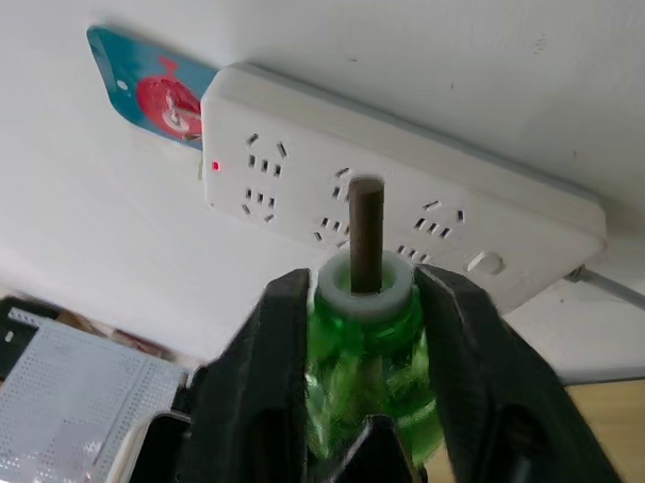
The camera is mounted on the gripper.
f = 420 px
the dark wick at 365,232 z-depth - 85mm
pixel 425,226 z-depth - 194mm
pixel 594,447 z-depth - 60mm
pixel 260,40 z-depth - 171mm
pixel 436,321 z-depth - 86mm
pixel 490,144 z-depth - 174mm
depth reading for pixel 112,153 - 287mm
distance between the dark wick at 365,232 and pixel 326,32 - 108mm
